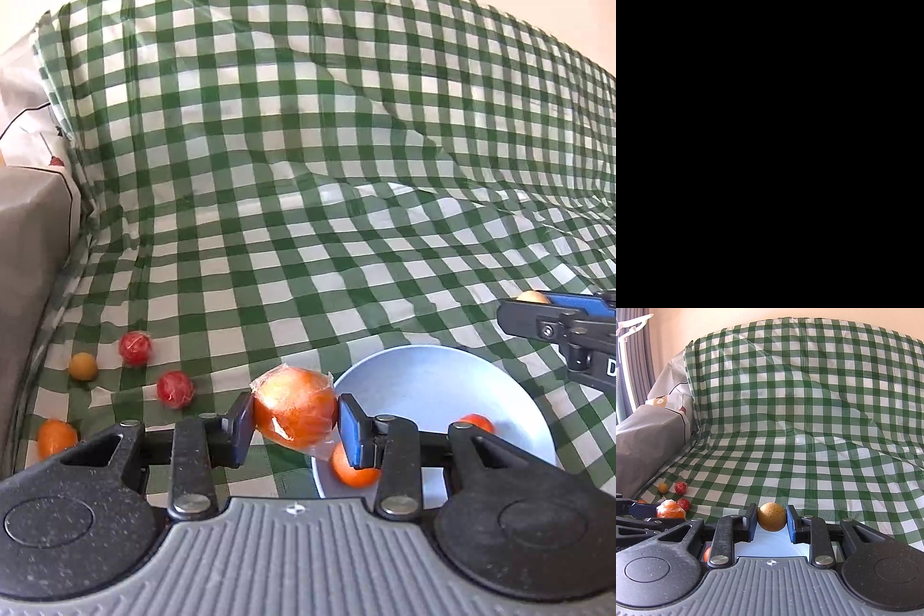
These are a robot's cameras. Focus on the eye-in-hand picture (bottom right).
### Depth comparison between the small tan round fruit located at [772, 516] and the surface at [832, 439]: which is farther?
surface at [832, 439]

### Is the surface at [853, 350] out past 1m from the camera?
No

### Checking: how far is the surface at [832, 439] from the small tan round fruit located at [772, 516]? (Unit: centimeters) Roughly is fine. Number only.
44

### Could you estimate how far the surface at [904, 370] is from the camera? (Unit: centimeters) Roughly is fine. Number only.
43

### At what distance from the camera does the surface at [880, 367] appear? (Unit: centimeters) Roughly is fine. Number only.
46

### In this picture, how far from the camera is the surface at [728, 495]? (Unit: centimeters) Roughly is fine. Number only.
39

